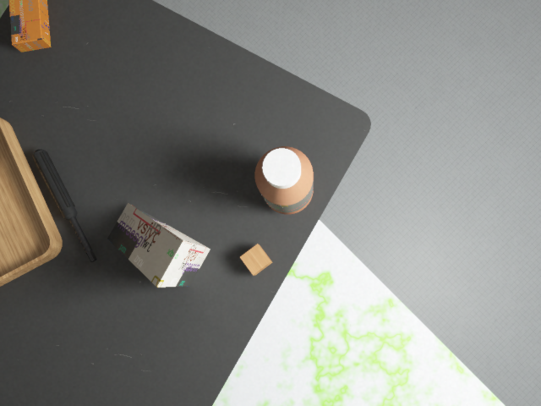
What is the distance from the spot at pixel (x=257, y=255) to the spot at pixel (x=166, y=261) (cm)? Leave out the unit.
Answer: 10.5
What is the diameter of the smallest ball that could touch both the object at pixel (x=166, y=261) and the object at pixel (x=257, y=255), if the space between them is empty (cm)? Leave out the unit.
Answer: 3.3
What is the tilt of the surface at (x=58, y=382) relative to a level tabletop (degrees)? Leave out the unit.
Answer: 0
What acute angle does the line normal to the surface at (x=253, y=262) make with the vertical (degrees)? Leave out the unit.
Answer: 0
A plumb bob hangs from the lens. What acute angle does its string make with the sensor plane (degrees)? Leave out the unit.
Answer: 81
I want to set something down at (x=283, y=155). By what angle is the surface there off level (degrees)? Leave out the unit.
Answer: 0
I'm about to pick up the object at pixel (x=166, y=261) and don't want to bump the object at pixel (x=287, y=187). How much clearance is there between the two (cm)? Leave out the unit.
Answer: 7.0
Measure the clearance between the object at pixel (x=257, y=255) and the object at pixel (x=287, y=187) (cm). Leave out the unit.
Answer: 3.6
